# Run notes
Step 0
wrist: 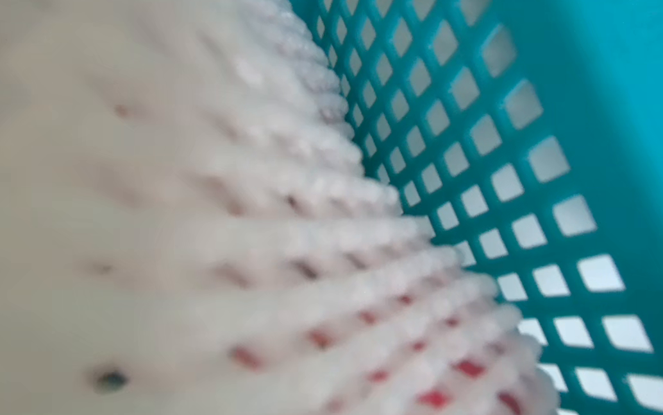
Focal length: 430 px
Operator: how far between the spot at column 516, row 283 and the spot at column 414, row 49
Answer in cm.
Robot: roughly 6.0 cm
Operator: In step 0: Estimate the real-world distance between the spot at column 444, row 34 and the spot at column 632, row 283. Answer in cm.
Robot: roughly 6.0 cm
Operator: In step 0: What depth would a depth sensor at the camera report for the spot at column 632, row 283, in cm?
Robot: roughly 6.7 cm
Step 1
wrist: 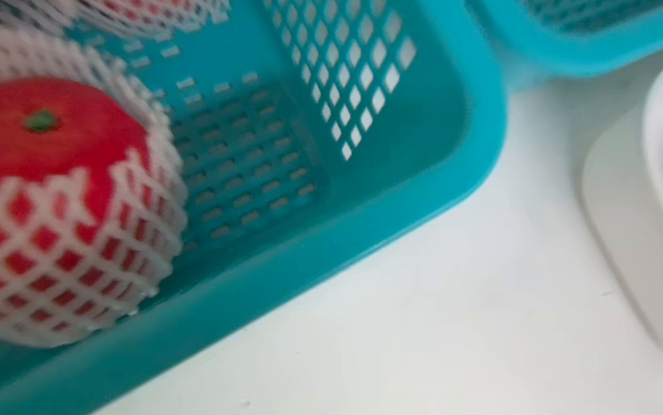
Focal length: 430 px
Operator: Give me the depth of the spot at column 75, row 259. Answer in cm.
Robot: roughly 13.8 cm
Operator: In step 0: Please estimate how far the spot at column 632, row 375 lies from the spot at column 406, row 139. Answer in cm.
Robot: roughly 7.8 cm
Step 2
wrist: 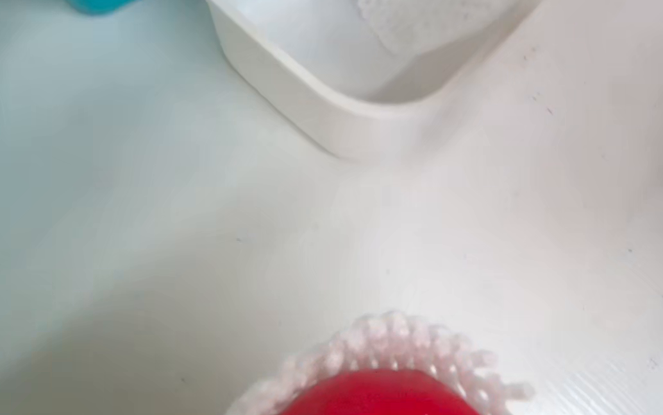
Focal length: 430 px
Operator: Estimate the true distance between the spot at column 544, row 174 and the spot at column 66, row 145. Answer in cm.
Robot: roughly 27.5 cm
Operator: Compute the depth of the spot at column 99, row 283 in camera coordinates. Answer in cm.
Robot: roughly 21.6 cm
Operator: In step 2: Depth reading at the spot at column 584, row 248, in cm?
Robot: roughly 24.4 cm
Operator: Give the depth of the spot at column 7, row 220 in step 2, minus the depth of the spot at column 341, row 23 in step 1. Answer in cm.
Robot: 3.8 cm
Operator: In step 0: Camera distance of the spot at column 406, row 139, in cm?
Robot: roughly 12.5 cm
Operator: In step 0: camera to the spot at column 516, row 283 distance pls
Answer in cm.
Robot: roughly 10.1 cm
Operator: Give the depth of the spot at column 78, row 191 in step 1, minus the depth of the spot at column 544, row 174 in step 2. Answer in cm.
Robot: -12.8 cm
